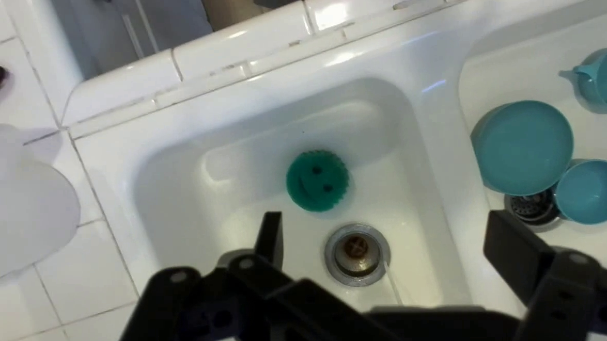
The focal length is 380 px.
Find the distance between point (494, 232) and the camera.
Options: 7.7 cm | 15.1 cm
15.1 cm

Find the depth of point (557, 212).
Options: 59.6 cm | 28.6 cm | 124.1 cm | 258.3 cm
59.6 cm

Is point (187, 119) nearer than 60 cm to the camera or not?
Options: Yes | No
Yes

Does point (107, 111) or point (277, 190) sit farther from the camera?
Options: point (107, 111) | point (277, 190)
point (277, 190)

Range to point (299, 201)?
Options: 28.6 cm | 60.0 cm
60.0 cm

